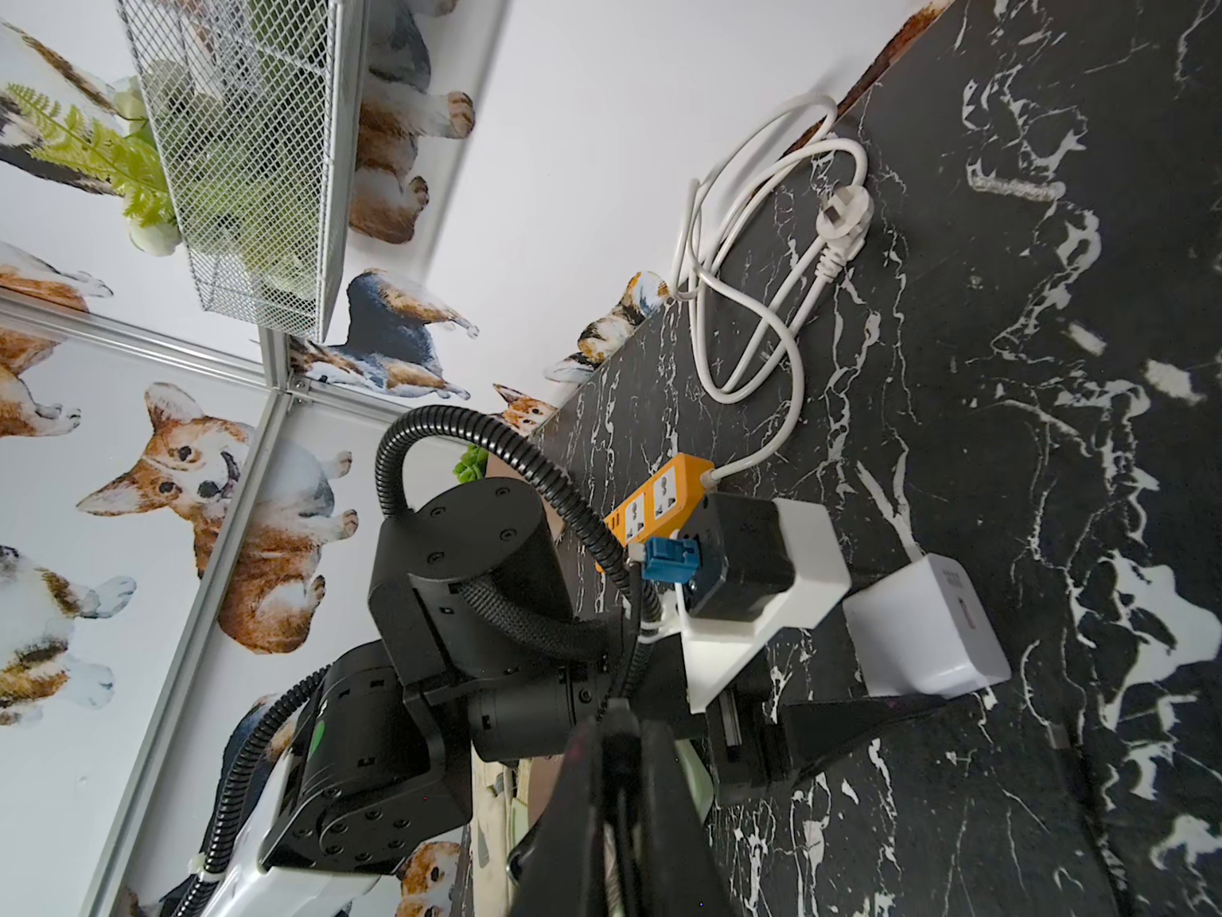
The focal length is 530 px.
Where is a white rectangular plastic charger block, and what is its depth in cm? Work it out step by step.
Pixel: (920, 630)
Endpoints: (856, 654), (983, 612)
Size in pixels = sqrt((983 - 856)^2 + (654 - 612)^2) = 134 px
True size ≈ 5.6 cm
Depth = focal length * true size / size in pixels = 530 * 5.6 / 134 = 22.1 cm
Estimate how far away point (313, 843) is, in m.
0.206
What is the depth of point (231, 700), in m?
0.772
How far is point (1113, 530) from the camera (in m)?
0.202
